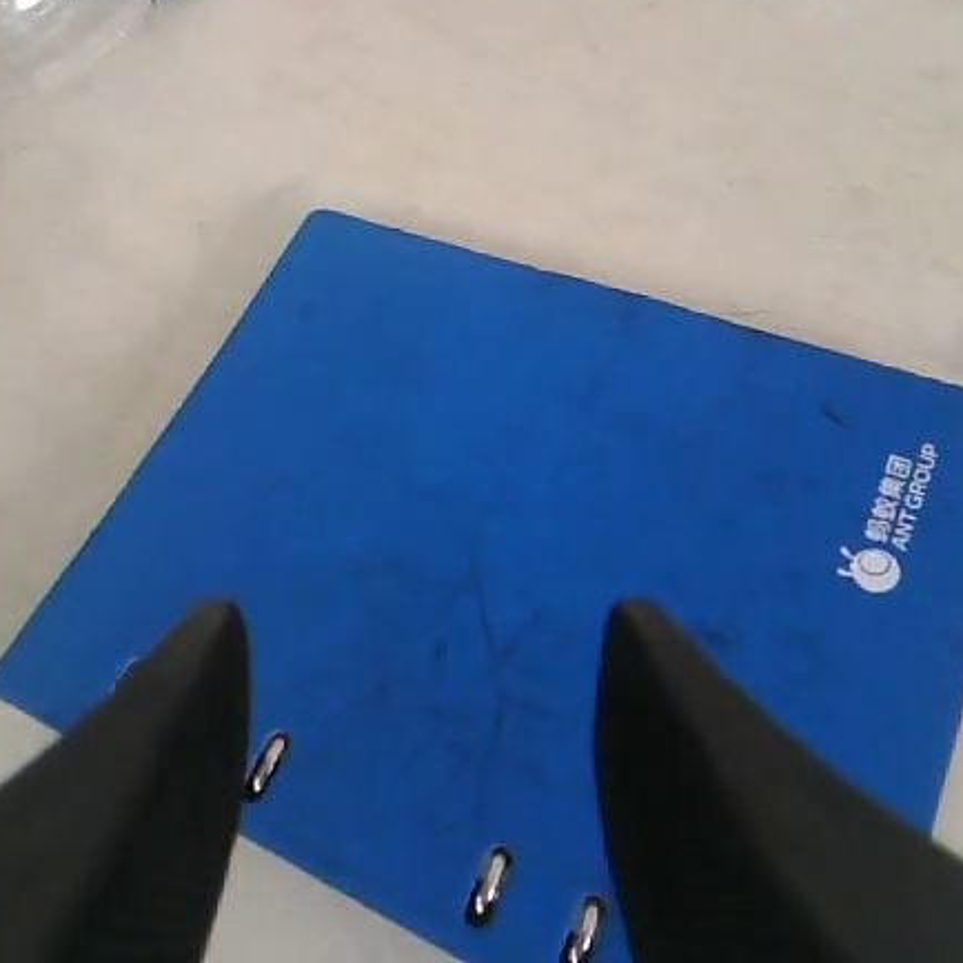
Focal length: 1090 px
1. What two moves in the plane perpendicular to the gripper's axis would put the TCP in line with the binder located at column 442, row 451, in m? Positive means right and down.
(0.005, 0.036)
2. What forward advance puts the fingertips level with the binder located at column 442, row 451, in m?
0.140
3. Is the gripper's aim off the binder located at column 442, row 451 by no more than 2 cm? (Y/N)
N.
